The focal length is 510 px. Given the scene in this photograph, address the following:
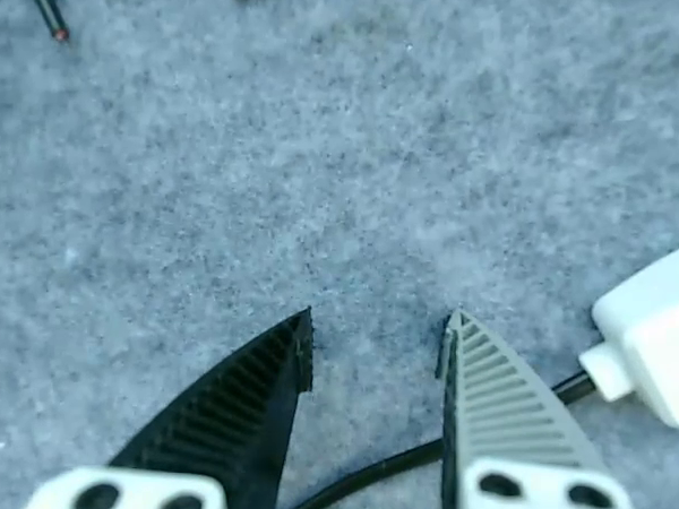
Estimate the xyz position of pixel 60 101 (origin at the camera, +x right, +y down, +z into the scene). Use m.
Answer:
(-0.060, -0.033, 0.111)

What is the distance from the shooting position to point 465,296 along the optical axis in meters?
0.12

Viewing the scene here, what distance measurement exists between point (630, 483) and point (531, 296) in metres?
0.06

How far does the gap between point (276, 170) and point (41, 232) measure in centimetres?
5.8

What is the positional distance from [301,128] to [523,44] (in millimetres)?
47

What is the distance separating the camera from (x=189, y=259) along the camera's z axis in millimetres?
119

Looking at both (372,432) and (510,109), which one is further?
(372,432)

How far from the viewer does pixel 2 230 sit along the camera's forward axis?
121 mm

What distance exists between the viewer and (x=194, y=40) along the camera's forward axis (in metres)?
0.11

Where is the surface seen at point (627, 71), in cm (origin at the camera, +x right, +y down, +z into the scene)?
(5.7, -3.6, 10.1)

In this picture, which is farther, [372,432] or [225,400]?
[372,432]

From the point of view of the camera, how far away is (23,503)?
14.3cm

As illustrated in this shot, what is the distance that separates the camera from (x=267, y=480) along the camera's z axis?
3.69 inches

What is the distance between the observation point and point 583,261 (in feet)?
0.37

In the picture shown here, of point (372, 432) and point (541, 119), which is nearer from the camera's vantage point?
point (541, 119)

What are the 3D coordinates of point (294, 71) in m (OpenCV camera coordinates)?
(-0.009, -0.038, 0.106)

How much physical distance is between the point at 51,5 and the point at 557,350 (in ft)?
0.43

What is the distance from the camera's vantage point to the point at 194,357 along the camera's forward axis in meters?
0.13

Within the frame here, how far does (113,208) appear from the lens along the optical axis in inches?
4.61

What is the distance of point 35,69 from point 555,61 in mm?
108

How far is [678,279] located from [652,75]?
4.1 centimetres
